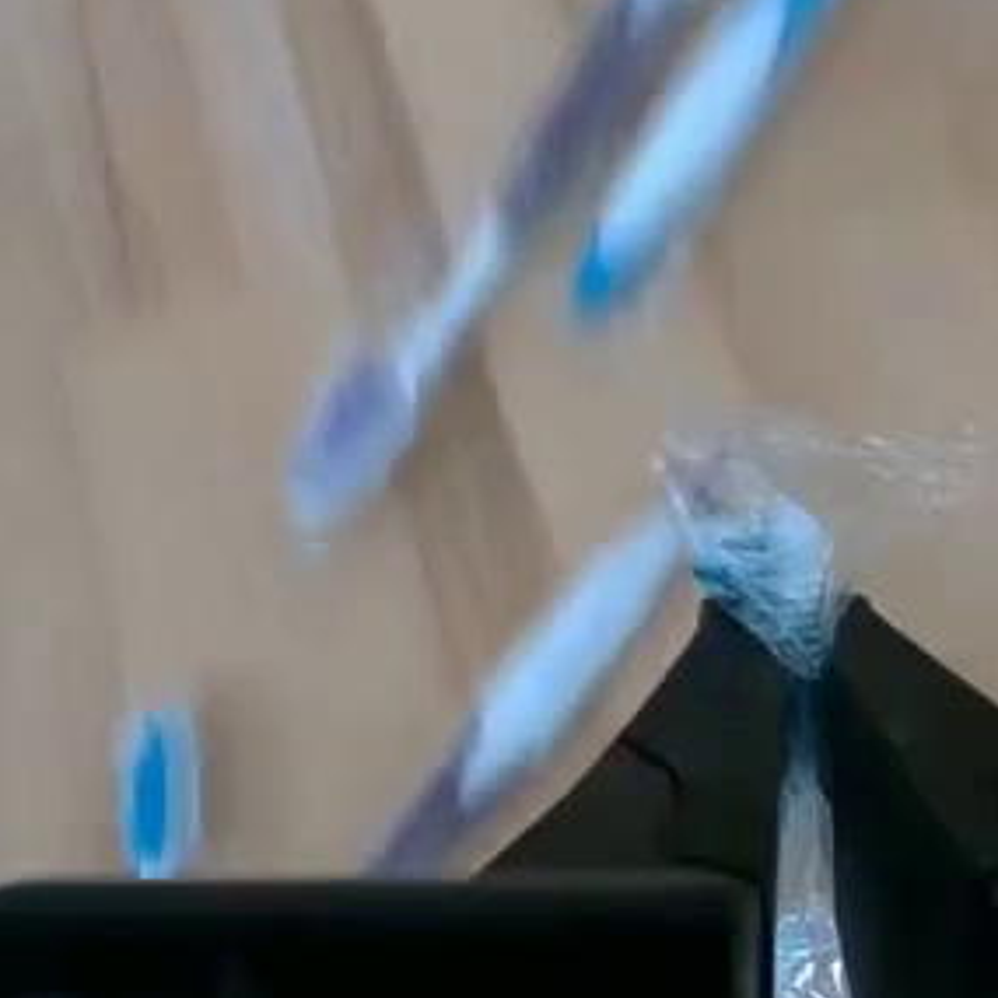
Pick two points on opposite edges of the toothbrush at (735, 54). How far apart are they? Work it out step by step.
Physical size ≈ 1.6 cm
Opposite edges: (709, 38), (783, 85)
Size in pixels = √((783 - 709)² + (85 - 38)²) = 88 px
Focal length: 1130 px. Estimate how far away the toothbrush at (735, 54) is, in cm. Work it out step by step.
Distance from the camera = focal length × physical size / size in pixels = 1130 × 1.6 / 88 = 20.5 cm
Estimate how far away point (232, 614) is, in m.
0.218
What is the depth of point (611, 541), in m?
0.198
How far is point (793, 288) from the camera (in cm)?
20.0
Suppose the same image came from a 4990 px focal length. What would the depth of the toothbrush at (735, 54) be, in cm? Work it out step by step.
Distance from the camera = focal length × physical size / size in pixels = 4990 × 1.6 / 88 = 90.7 cm
